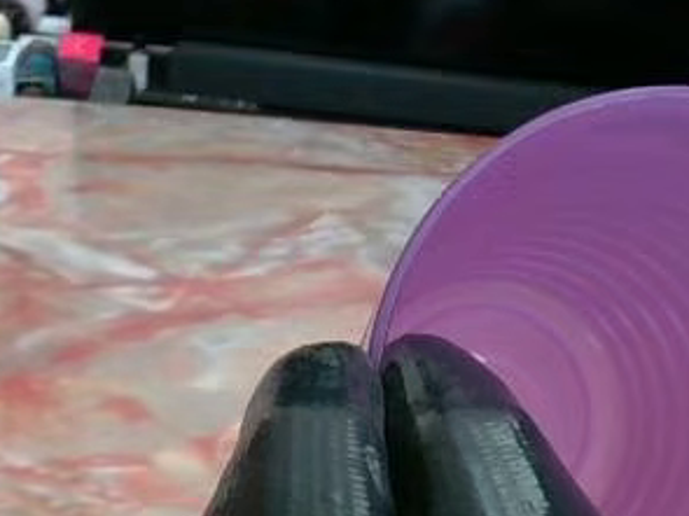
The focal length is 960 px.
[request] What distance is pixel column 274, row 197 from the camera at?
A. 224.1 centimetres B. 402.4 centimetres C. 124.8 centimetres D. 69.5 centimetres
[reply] D
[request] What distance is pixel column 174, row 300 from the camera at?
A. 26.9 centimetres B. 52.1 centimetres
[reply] B
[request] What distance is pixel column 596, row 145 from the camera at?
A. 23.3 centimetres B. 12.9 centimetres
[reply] B
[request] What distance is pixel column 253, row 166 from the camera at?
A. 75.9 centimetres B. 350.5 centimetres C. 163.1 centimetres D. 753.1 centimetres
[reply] A
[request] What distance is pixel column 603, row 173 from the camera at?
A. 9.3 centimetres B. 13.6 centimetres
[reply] B
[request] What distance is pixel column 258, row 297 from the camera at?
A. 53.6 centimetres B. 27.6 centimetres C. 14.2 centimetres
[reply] A
